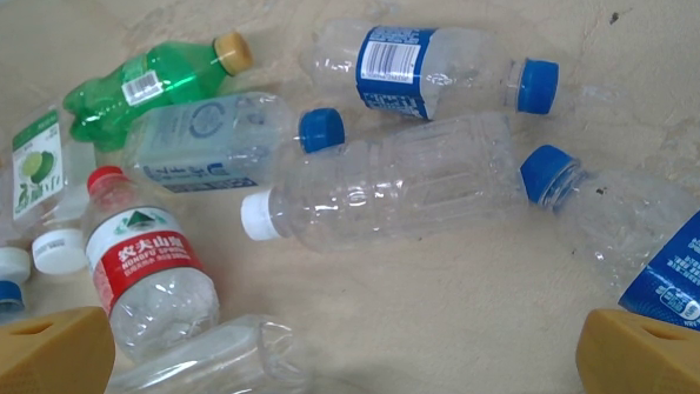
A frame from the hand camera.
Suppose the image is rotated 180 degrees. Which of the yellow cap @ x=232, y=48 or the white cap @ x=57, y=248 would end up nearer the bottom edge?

the yellow cap

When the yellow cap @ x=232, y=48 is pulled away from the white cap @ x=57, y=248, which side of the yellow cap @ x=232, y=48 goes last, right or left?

left

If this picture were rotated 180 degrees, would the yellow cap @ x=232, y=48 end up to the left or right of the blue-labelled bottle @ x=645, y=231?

right

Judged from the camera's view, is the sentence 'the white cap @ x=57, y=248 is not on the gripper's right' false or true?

true

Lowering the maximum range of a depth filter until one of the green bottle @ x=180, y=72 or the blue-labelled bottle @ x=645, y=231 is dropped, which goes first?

the green bottle

